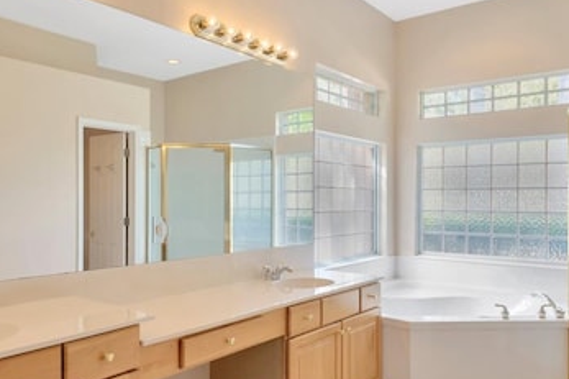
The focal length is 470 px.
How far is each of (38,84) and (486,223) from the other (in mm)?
3633

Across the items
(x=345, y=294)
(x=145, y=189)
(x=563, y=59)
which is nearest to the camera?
(x=145, y=189)

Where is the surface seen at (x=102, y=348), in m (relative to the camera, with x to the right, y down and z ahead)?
(-0.58, 0.51, 1.43)

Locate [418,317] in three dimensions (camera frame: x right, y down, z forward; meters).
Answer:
(0.87, 0.85, 3.20)

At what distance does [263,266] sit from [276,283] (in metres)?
0.17

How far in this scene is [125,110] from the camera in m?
2.12

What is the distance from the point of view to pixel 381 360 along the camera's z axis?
306 cm

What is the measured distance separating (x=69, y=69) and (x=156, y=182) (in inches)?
25.8

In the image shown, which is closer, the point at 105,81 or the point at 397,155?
the point at 105,81

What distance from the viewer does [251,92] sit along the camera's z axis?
9.25 feet

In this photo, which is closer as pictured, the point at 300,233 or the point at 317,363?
the point at 317,363

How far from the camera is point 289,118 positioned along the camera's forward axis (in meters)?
3.12

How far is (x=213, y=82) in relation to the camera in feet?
8.44

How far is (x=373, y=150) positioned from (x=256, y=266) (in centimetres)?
195

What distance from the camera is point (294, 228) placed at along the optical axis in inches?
126

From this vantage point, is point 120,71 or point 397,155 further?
point 397,155

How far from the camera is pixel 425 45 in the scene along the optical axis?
4339 mm

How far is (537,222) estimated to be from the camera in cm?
397

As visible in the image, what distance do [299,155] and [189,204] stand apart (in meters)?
1.02

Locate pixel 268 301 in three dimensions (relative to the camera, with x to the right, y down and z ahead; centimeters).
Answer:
(-9, 53, 224)

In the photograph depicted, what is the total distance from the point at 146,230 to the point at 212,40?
108cm

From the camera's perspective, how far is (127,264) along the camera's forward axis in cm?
211

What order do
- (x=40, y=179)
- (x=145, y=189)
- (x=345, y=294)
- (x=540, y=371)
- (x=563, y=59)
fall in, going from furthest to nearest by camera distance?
(x=563, y=59)
(x=540, y=371)
(x=345, y=294)
(x=145, y=189)
(x=40, y=179)
